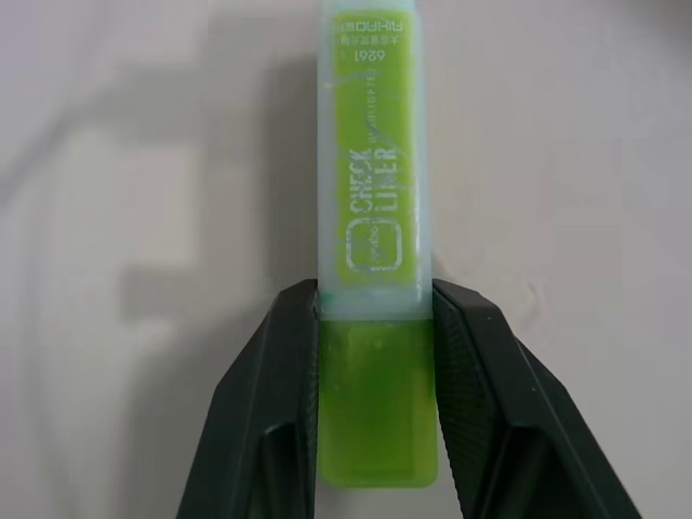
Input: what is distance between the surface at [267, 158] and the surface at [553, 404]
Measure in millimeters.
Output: 84 millimeters
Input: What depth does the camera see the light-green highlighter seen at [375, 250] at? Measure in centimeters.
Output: 8.9 centimeters
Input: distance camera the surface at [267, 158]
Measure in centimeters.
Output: 11.0 centimeters
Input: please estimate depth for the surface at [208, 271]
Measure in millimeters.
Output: 111 millimeters
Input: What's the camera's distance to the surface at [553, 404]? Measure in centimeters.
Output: 6.4 centimeters
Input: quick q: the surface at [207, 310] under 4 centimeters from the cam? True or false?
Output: false
